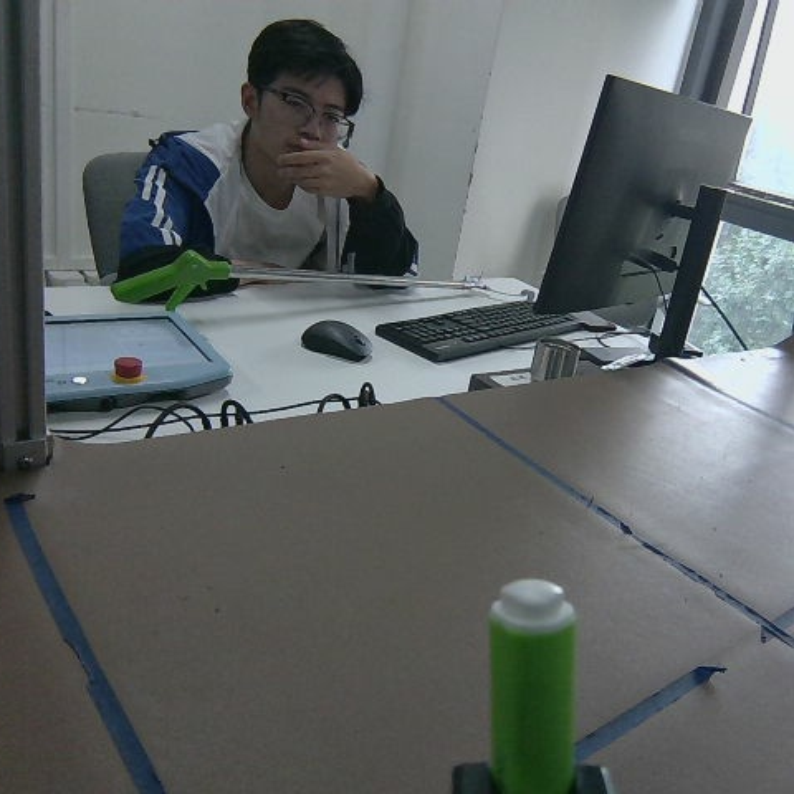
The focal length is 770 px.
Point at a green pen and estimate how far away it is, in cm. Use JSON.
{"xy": [531, 619], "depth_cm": 14.1}
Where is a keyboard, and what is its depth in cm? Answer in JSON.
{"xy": [468, 331], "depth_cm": 130.1}
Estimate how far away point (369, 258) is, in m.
1.475
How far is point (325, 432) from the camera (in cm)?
68.8
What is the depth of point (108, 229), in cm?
148.5
